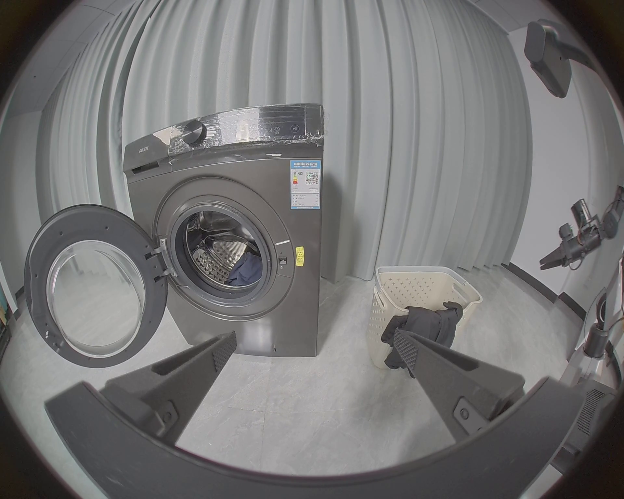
The vector from point <356, 323> to the blue garment @ <247, 269> has a length of 0.596 metres.
The vector from point <391, 272> to point <393, 383> has a length of 0.449 metres.
The z-distance from the camera to the blue garment @ <247, 269> is 0.634 metres.
Compared with point <393, 383>, point <356, 323> is farther from the lens by 0.308 metres.
